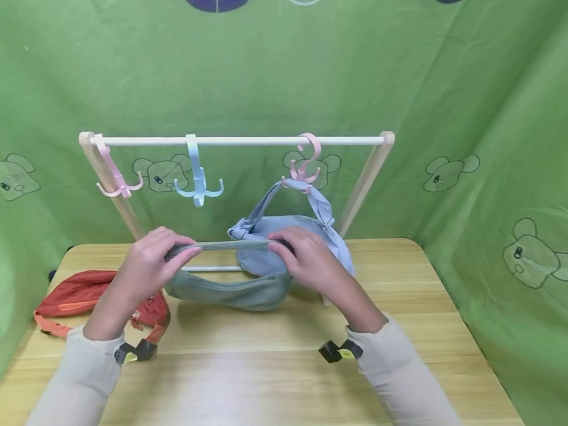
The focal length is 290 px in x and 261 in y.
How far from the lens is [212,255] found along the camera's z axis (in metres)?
0.786

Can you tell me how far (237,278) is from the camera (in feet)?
2.375

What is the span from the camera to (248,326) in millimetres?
647

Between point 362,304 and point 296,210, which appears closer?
point 362,304

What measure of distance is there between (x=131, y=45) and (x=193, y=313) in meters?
0.603

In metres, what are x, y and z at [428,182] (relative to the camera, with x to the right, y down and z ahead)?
(0.335, -0.080, 0.713)

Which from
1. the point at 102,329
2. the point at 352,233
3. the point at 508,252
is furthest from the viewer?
the point at 352,233

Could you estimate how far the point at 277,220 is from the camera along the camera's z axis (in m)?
0.617

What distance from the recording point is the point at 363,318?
0.391 metres

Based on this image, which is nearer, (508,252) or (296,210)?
(508,252)

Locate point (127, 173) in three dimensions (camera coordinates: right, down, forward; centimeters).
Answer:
(-32.2, -9.1, 55.8)

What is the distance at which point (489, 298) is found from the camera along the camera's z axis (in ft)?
2.148

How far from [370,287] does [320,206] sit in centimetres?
36.7

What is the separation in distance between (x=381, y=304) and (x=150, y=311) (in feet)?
1.778

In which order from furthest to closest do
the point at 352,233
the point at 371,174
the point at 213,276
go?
the point at 352,233
the point at 213,276
the point at 371,174

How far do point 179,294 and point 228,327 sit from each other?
0.557ft

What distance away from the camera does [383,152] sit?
435 millimetres

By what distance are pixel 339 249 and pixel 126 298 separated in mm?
386

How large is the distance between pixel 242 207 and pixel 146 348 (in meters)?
0.414

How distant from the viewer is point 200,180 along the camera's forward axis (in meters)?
0.456

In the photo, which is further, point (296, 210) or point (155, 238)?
point (296, 210)

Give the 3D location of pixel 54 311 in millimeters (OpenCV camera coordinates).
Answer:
(-506, 243, 581)

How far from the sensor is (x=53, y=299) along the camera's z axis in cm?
60.7
